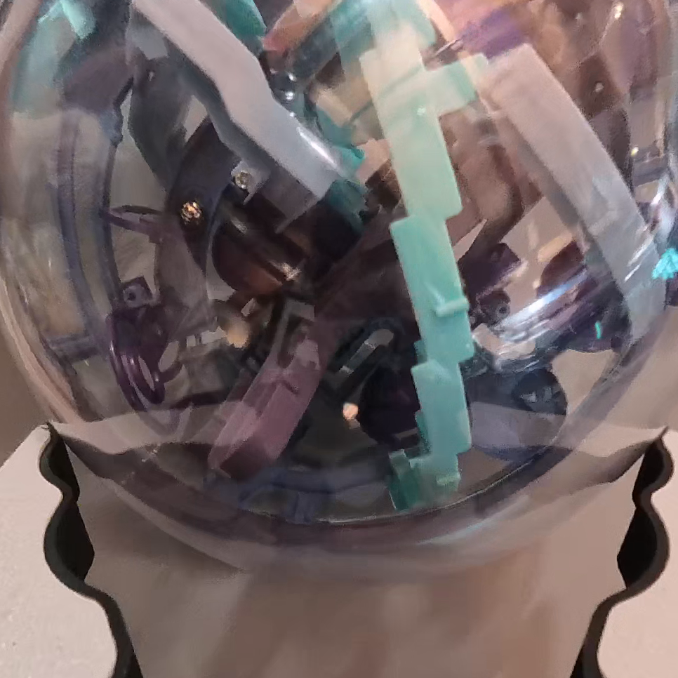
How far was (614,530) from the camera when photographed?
0.194 metres

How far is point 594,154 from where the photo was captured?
89mm

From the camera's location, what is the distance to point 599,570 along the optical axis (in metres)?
0.185

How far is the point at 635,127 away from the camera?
0.092 meters

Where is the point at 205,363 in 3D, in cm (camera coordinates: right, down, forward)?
(-2.2, 0.5, 9.5)

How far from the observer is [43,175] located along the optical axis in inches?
3.99

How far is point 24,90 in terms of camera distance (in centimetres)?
10.2

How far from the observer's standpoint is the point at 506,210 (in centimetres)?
8.7

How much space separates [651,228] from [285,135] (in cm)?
5.8

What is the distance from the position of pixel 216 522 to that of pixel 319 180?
0.204 feet

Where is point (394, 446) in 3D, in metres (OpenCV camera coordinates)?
(0.009, 0.019, 0.092)

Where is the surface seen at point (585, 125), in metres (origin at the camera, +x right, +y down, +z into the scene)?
(0.036, -0.029, 0.089)

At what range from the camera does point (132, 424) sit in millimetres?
101

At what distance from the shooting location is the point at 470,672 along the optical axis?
0.537 ft
